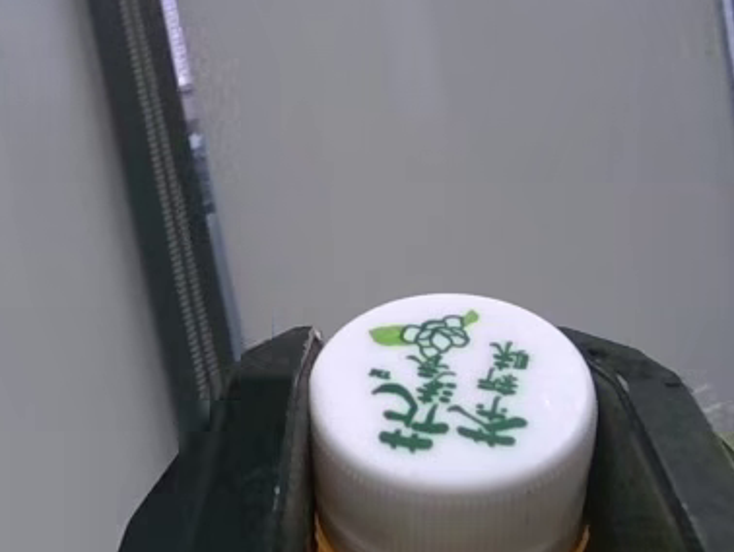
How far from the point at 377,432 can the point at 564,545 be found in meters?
0.02

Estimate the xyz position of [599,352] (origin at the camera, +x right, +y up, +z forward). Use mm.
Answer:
(26, -9, 85)

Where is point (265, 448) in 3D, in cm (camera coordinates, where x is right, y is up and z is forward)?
(-0.9, -1.6, 6.9)

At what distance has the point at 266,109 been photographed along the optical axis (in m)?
0.78

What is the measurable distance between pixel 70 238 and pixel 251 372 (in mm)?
656

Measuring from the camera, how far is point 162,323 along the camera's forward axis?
2.355 ft

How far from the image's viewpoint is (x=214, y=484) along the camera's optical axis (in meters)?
0.07

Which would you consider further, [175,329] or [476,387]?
[175,329]

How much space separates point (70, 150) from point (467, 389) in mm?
681

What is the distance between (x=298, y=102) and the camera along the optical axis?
79.1 centimetres

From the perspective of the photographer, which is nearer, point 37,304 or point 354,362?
point 354,362

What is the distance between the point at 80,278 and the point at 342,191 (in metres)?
0.28

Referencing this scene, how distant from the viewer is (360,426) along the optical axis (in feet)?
0.25

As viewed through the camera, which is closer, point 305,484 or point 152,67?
point 305,484

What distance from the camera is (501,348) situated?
0.09 metres

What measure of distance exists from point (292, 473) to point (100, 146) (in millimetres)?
693

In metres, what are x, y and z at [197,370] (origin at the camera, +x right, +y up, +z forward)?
(-0.157, -0.087, 0.710)

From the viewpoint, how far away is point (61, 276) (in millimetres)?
680

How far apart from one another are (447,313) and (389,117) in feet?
2.48

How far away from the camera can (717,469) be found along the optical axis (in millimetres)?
65

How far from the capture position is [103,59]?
0.70m
